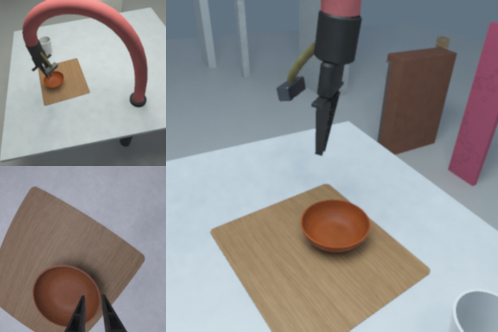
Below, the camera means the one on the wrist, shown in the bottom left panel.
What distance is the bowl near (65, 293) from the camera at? Approximately 25 centimetres.
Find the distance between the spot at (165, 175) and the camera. Approximately 21 centimetres.
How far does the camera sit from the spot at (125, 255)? Approximately 23 centimetres.
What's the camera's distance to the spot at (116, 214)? Approximately 23 centimetres.
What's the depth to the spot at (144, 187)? Approximately 22 centimetres.
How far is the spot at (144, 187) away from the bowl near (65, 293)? Approximately 27 centimetres.
